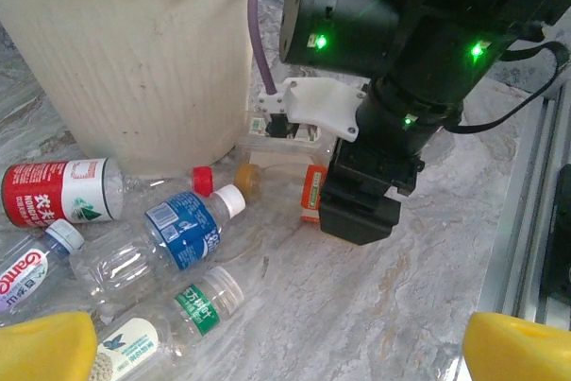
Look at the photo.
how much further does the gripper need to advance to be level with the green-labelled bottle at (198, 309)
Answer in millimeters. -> 155
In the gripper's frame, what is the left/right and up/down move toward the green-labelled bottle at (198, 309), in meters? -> 0.062 to the left / 0.137 down
